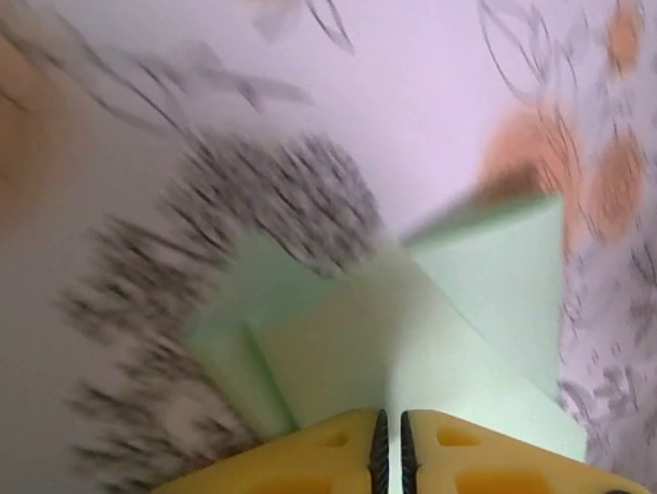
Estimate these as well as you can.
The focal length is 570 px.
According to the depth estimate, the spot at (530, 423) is 13.3 cm from the camera.
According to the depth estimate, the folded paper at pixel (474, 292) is 10.8 cm from the camera.
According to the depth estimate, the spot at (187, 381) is 7.5 cm from the camera.
